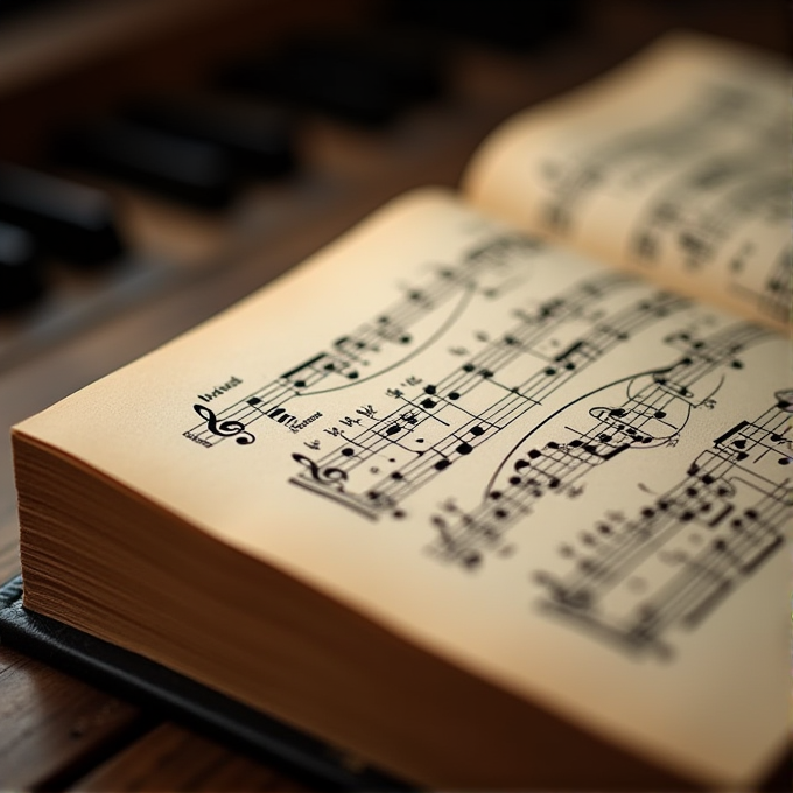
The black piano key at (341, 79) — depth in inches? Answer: 31.3 inches
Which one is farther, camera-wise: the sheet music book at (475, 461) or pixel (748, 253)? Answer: pixel (748, 253)
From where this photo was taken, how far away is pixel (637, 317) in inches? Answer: 21.4 inches
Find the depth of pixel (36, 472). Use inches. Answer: 18.6 inches
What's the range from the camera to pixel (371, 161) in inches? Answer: 29.7 inches
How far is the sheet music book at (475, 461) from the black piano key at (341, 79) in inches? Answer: 14.1 inches
